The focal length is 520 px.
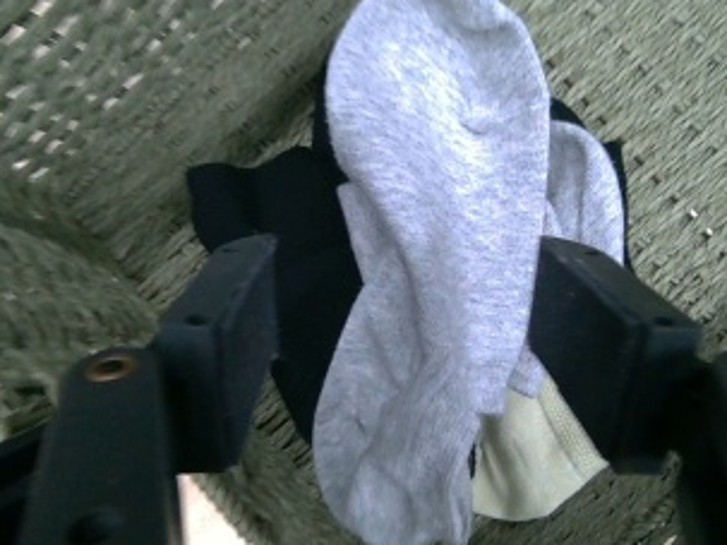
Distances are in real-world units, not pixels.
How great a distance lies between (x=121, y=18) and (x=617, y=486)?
243mm

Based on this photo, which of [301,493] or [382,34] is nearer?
[382,34]

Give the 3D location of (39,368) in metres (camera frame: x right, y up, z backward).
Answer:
(-0.074, -0.022, -0.118)

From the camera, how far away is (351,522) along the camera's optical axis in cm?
14.0

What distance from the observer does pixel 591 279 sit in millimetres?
91

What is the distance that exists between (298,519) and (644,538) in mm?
136

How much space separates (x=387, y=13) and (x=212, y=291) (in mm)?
102

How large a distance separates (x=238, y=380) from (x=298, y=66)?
16.1cm

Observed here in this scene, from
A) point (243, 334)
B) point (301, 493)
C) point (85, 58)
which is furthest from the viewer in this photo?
point (301, 493)

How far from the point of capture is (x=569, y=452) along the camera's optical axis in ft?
0.577

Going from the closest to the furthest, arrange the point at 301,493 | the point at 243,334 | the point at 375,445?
1. the point at 243,334
2. the point at 375,445
3. the point at 301,493

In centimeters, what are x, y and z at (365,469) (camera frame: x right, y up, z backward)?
(0.1, -5.3, -13.8)

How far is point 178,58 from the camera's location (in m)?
0.196

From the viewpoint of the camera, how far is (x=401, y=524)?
0.134 m

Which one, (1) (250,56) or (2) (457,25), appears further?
(1) (250,56)

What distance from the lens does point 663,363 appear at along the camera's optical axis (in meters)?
0.078

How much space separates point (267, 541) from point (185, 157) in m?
0.145

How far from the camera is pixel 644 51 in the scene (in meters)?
0.205

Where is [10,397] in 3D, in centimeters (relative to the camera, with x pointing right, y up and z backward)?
(-7.2, -2.5, -10.6)

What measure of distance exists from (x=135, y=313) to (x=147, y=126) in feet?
0.257

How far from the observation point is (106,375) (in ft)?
0.234

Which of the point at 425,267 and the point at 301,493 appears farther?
the point at 301,493

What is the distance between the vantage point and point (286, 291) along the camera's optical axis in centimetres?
17.3
